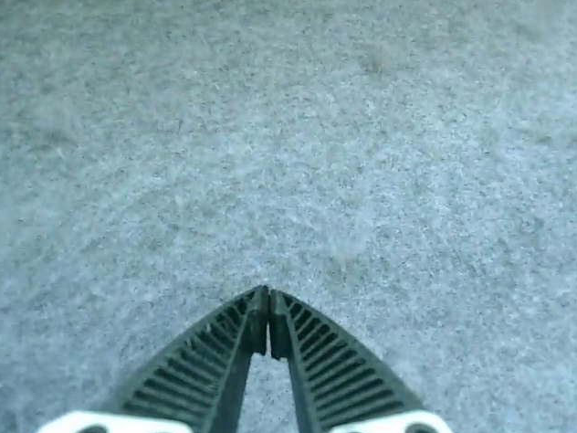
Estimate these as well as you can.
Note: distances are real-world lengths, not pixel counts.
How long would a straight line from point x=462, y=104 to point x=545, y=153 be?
53 mm

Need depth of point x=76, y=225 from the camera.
189 mm

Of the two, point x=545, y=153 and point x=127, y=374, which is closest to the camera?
point x=127, y=374

